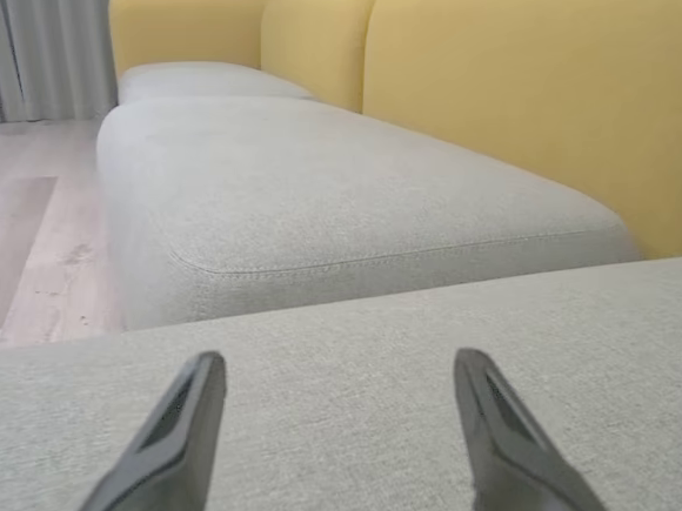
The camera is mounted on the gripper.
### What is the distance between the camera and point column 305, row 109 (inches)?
46.1

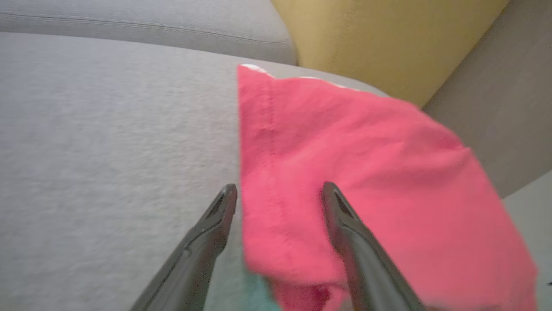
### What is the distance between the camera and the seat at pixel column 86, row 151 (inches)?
4.5

